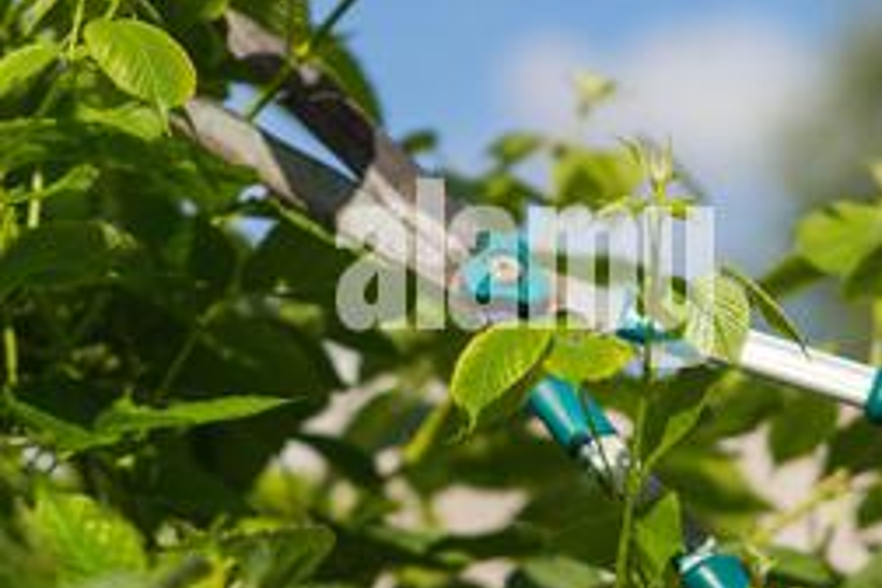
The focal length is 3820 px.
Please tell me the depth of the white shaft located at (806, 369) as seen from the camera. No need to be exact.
approximately 2.0 m
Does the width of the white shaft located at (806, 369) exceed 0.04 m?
no
